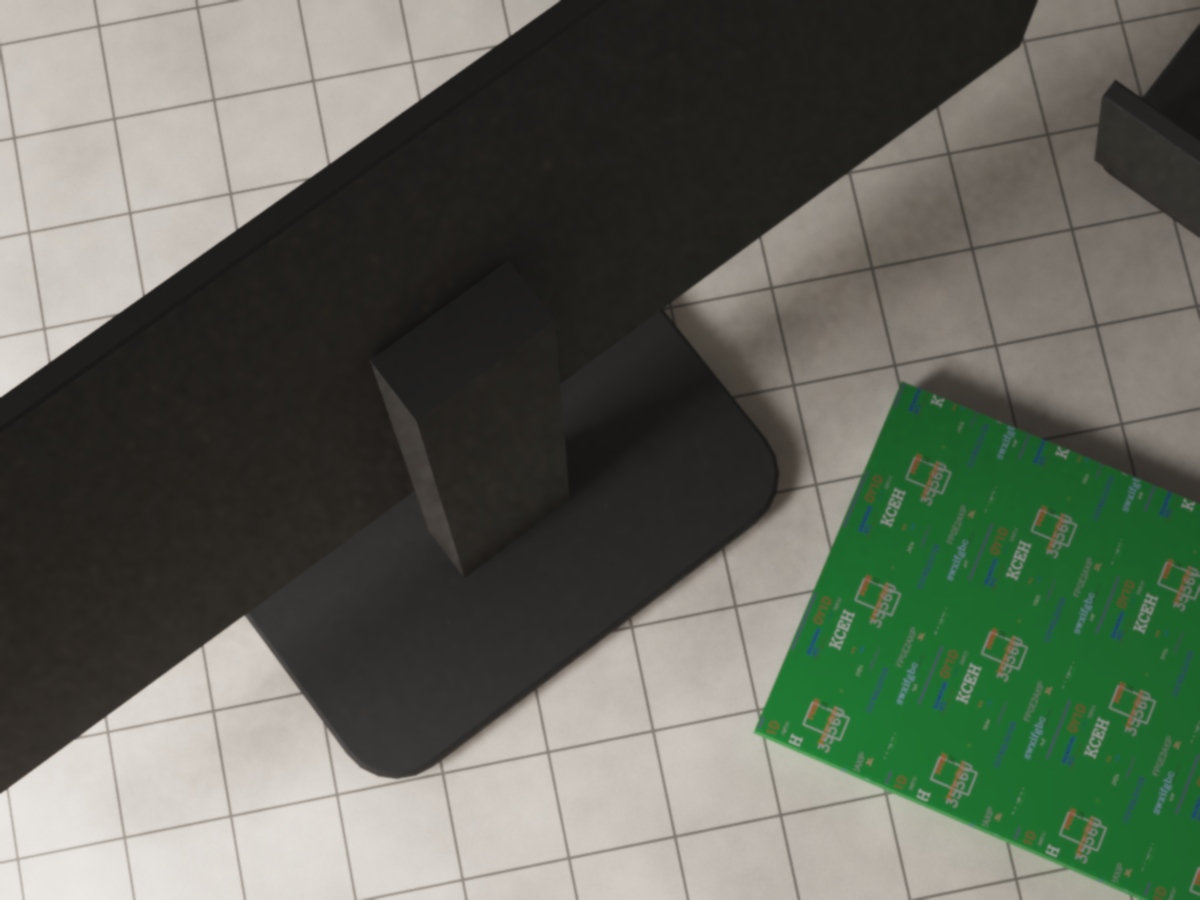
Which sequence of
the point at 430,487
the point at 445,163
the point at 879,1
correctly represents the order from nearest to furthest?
1. the point at 445,163
2. the point at 879,1
3. the point at 430,487

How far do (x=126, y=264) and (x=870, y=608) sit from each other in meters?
0.353

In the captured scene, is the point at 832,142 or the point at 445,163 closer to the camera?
the point at 445,163

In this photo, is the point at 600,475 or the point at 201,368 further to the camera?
the point at 600,475

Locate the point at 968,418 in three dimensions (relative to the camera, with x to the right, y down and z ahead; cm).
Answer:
(15.6, -1.3, 110.3)

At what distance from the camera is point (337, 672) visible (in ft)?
3.547

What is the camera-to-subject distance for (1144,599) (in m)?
1.085

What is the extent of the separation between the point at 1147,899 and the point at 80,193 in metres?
0.543

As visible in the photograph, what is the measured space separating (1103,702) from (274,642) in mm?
343

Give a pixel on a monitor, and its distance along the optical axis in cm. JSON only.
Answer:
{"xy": [447, 378], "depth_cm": 83.1}

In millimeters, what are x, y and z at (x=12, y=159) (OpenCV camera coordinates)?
(-258, -127, 1145)

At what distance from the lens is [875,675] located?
3.537ft

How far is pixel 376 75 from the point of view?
115.3cm

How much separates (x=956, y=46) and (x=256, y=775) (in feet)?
1.346

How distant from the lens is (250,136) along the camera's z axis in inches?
45.14

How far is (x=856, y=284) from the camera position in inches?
44.46

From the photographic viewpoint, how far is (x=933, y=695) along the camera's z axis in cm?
107.6

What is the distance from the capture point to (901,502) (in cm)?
109.5
